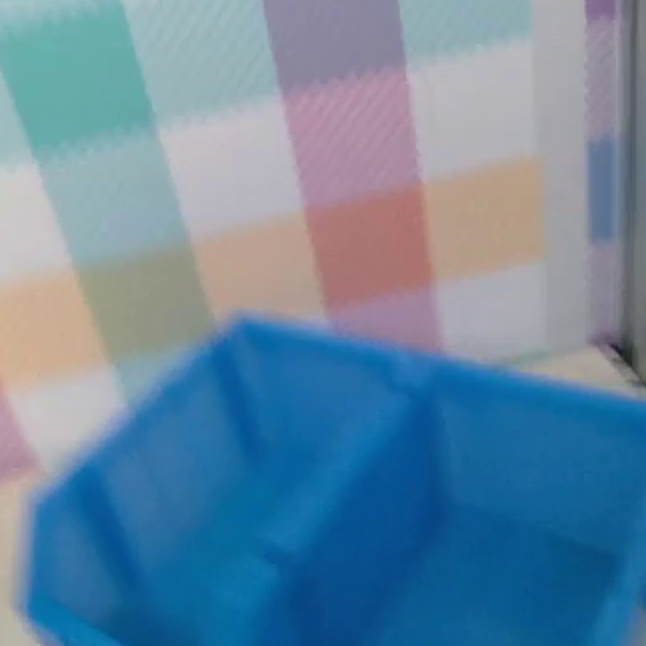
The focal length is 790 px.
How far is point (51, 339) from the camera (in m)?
0.606
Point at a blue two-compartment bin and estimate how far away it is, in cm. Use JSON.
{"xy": [385, 537], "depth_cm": 45.2}
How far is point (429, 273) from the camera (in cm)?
61.6
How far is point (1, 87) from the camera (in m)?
0.515
